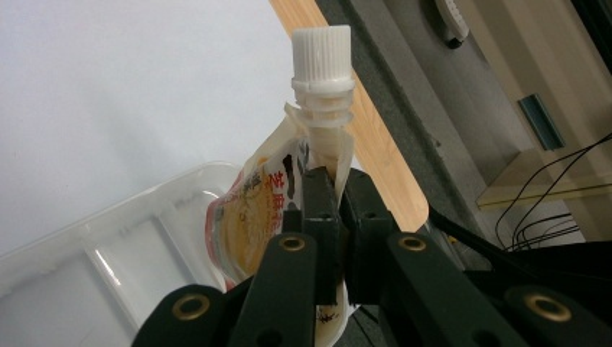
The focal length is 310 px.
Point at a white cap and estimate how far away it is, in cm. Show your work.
Pixel: (322, 44)
Opposite edges: (319, 27), (323, 93)
Apparent span = sqrt((323 - 319)^2 + (93 - 27)^2) = 66 px
Physical span ≈ 1.8 cm
Depth = focal length * physical span / apparent span = 310 * 1.8 / 66 = 8.5 cm
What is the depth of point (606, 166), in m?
1.015
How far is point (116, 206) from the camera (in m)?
0.237
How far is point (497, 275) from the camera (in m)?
1.113
